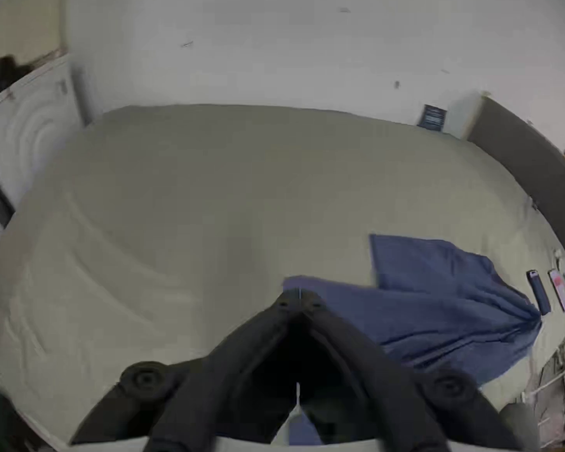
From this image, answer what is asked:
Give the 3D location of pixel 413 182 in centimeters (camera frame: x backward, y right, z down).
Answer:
(-57.0, 38.9, -12.2)

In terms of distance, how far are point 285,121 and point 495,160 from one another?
1.112m

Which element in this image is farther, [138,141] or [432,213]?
[138,141]

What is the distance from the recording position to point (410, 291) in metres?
0.343

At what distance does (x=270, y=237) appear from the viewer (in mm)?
402

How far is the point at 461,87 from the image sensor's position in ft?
2.587

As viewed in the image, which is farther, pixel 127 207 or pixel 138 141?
pixel 138 141

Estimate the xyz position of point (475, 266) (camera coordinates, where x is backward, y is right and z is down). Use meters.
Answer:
(-0.374, 0.441, 0.111)

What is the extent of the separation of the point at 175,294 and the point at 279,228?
21.8 centimetres

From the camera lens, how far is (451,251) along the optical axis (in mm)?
404

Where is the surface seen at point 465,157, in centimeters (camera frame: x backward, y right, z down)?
(-75.6, 85.3, -30.1)

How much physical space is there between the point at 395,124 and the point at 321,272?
942 mm

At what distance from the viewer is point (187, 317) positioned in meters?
0.295

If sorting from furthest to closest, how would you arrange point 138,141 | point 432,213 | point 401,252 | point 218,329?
point 138,141
point 432,213
point 401,252
point 218,329

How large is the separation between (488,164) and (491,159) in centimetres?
11.3

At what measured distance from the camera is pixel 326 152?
623 mm

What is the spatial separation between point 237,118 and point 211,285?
25.33 inches

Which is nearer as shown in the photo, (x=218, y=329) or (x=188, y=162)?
(x=218, y=329)

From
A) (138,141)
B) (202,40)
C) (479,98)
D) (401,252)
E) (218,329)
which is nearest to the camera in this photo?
(218,329)

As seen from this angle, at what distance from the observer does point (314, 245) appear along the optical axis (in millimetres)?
399

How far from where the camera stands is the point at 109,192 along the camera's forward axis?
42.7 centimetres

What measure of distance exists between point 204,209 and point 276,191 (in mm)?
160

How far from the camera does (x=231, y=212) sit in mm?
430
